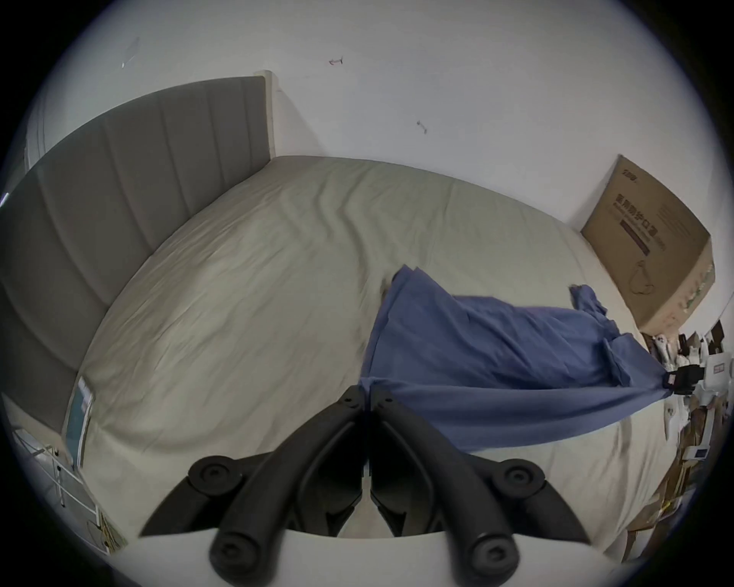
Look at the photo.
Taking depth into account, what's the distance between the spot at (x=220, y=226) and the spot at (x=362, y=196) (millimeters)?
About 339mm apart.
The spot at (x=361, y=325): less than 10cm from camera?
no
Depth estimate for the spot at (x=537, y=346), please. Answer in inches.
The depth is 10.3in.
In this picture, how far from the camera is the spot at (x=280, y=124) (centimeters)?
Roughly 65.0cm from the viewpoint.
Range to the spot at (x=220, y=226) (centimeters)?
38.7cm from the camera.
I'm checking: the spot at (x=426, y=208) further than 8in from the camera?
yes
